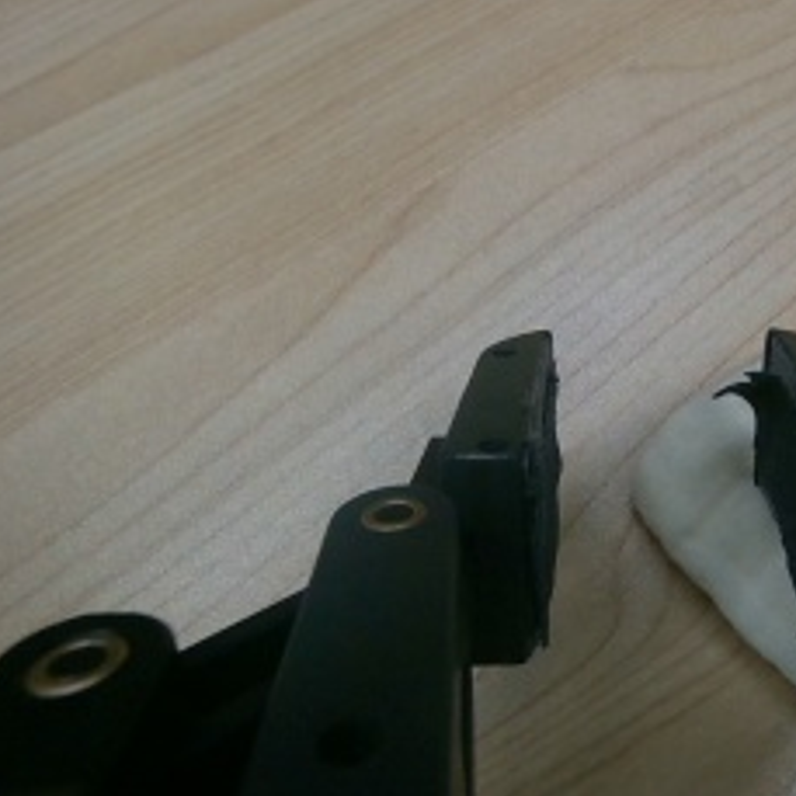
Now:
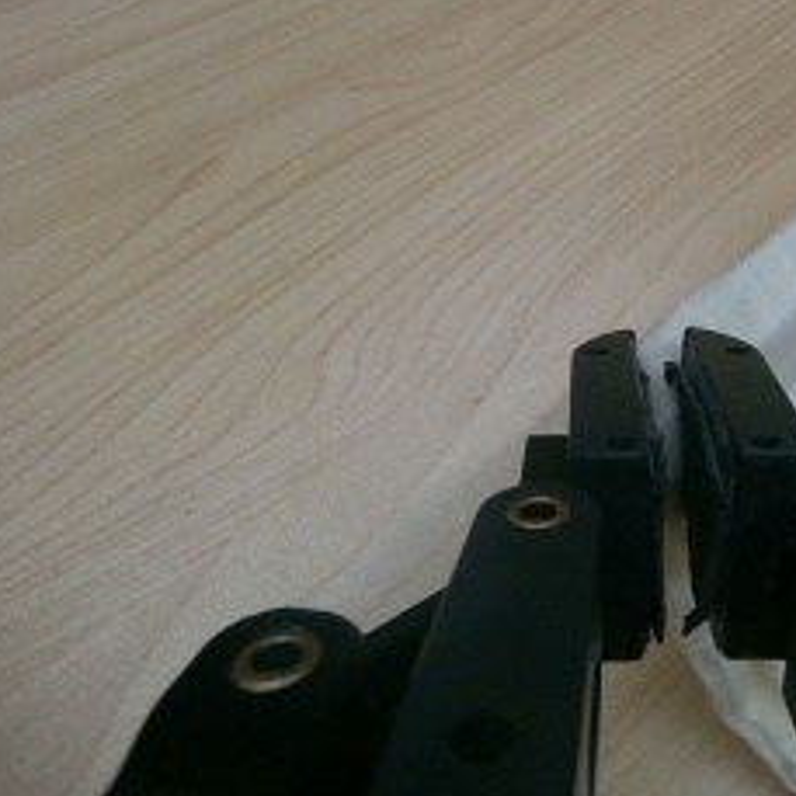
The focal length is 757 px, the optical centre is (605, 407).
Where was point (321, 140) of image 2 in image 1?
[588, 160]
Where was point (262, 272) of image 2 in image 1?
hidden
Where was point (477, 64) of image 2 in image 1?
out of view
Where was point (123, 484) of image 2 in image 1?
hidden
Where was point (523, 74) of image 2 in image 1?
out of view
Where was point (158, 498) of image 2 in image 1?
hidden
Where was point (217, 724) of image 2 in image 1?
on the gripper
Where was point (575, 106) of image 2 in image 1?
out of view
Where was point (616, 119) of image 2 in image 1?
out of view
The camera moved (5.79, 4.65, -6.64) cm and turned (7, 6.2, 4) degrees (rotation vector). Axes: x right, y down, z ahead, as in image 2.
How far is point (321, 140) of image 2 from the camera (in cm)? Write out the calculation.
Same point in image 1: (588, 160)
Lens distortion: small
Without the rotation = (588, 160) rotated by (-7, -6.2, -4) degrees = (494, 262)
Parallax in x = 494 − 321 = 173 px
Pixels from centre = 494 − 605 = -111 px
Depth = (focal length × move right − pixels from centre × move ahead) ÷ parallax = (757 × 5.79 − (-111) × (-6.64)) ÷ 173 = (4383.03 − 737.04) ÷ 173 = 3645.99 ÷ 173 = 21.1 cm
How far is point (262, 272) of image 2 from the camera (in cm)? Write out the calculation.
Same point in image 1: hidden, so can't triangulate
Depth ≈ 18.7 cm
